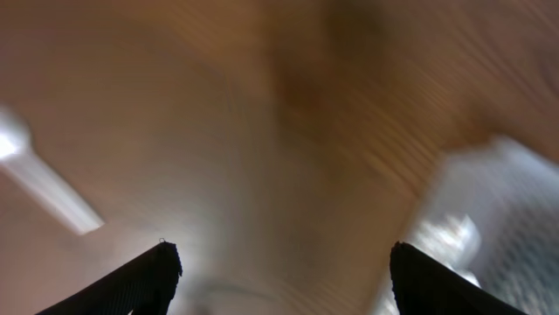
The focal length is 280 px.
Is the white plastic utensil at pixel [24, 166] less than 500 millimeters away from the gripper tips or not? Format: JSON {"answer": true}
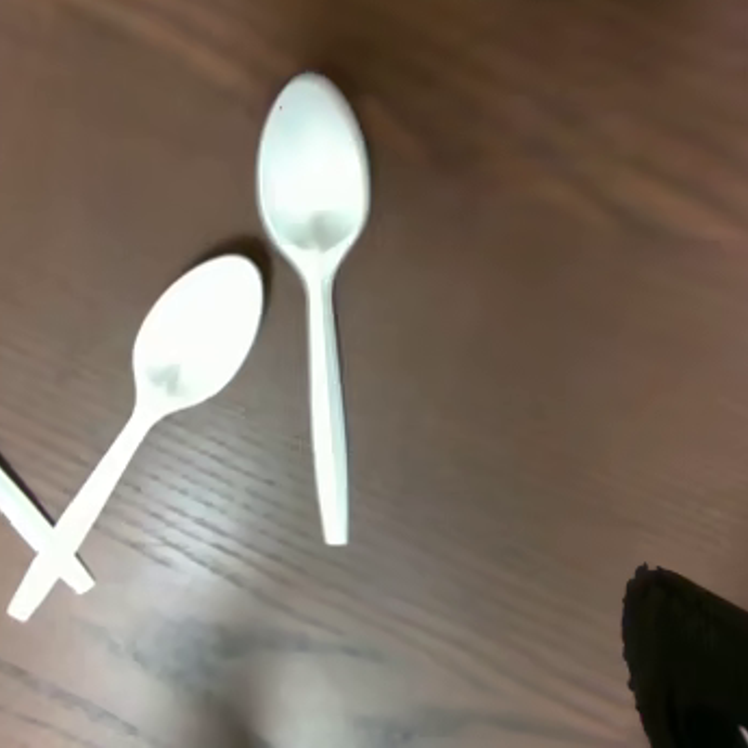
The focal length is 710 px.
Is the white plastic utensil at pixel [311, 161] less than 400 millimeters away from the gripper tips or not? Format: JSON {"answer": true}
